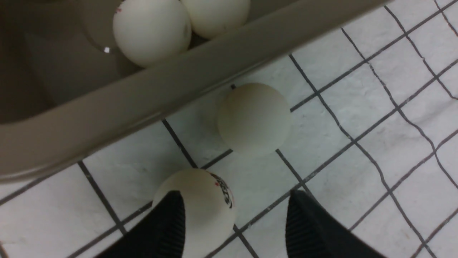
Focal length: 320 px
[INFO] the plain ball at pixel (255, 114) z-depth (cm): 16.5
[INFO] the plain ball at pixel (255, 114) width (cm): 3.9
